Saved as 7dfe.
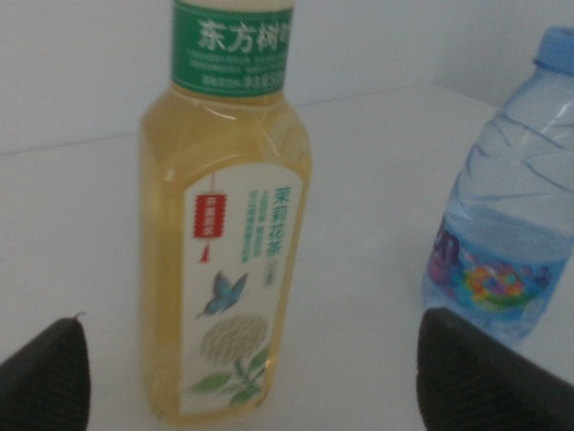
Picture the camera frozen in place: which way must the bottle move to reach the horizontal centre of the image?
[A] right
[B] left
B
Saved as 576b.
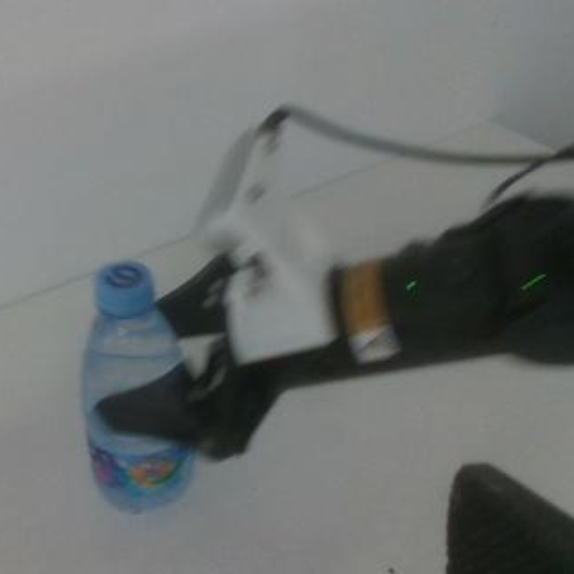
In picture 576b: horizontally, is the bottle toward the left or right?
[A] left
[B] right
A
